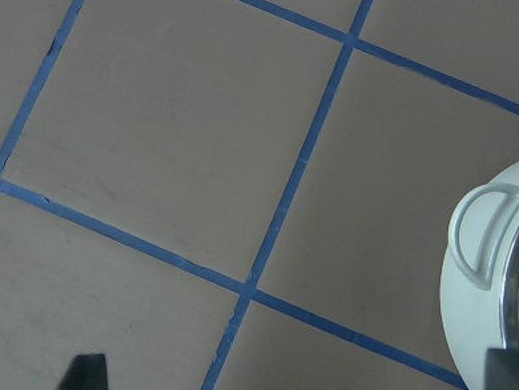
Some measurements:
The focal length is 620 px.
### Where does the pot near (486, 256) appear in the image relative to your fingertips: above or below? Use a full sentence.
In the image, the pot near (486, 256) is above the fingertips.

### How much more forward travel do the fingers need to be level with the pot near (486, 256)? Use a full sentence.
The remaining forward travel before the fingers are even with the pot near (486, 256) is 25.4 cm.

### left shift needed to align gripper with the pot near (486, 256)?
No

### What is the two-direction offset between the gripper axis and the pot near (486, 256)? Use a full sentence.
The in-plane displacement from the gripper axis to the pot near (486, 256) amounts to 15.3 cm to the right and 4.6 cm down.

